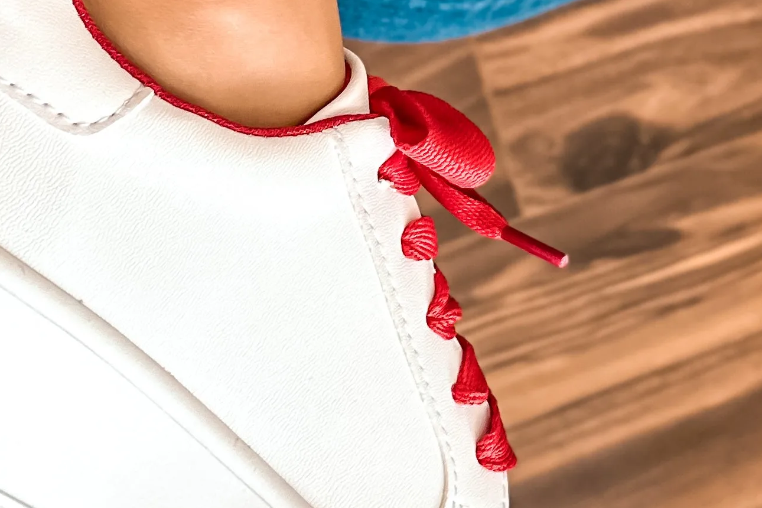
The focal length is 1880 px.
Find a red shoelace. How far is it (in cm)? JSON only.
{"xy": [455, 186], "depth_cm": 52.0}
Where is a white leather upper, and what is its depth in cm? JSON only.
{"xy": [195, 247], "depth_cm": 45.3}
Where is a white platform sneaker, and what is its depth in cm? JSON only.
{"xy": [129, 350], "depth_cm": 45.0}
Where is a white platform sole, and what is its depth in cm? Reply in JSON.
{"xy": [55, 457], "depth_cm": 45.3}
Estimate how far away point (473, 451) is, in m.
0.511
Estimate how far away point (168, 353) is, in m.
0.456
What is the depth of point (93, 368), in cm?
44.7
